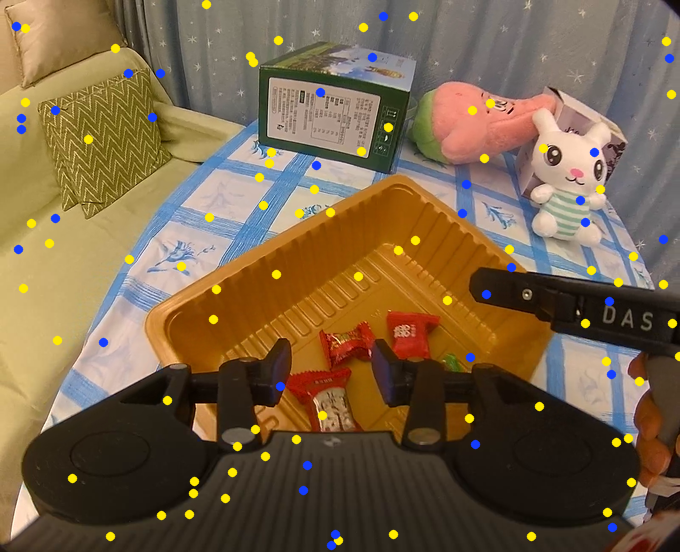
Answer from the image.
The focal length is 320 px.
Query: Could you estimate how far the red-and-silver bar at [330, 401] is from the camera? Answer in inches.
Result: 7.9 inches.
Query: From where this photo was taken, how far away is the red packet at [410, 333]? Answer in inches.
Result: 9.6 inches.
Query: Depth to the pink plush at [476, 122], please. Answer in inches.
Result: 15.5 inches.
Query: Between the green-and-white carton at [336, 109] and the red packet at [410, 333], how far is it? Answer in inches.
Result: 11.8 inches.
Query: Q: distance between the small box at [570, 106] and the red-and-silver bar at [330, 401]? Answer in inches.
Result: 19.5 inches.
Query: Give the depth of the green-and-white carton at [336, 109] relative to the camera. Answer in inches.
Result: 14.9 inches.
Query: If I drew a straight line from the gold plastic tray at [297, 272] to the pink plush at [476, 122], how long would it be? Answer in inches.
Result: 13.7 inches.
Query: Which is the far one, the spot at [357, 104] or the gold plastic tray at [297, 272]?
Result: The spot at [357, 104].
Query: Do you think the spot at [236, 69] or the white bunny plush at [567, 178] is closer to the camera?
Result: The white bunny plush at [567, 178].
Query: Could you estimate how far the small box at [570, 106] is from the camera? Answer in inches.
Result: 12.6 inches.
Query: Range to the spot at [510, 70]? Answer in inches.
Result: 20.5 inches.
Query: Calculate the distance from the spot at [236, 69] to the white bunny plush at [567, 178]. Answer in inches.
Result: 38.8 inches.
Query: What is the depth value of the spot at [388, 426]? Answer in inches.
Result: 8.7 inches.
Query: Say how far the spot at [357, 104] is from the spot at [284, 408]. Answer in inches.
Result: 14.0 inches.
